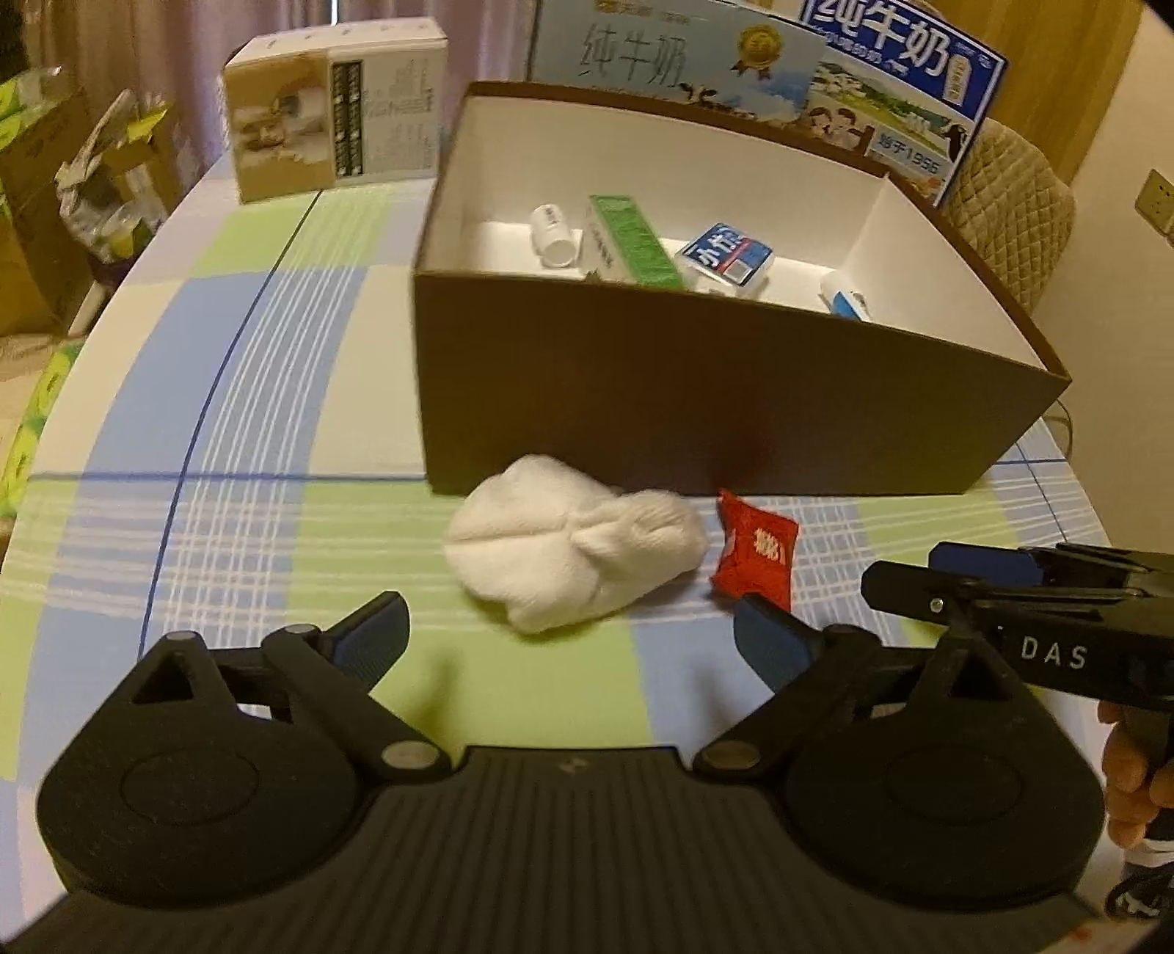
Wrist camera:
**Question:** Exceeds 120 millimeters in width: the bundled white cloth located at column 573, row 557? (Y/N)
**Answer:** N

**Question:** Quick one: depth of the large brown box located at column 698, row 410, in mm? No need to be exact.
**Answer:** 214 millimeters

**Question:** Is it the table located at column 219, row 410 or the small white bottle located at column 551, row 235 that's closer to the camera?
**Answer:** the table

**Question:** From the camera, how far is the beige product box located at column 334, row 118, in mm? No need to be exact.
**Answer:** 344 millimeters

**Question:** Please tell me the depth of the bundled white cloth located at column 573, row 557 as seen from the camera. Measure in mm. No need to be exact.
**Answer:** 185 millimeters

**Question:** what is distance between the small white bottle located at column 551, row 235 and the bundled white cloth located at column 573, row 557
Measure in mm. No need to be exact.
**Answer:** 248 millimeters

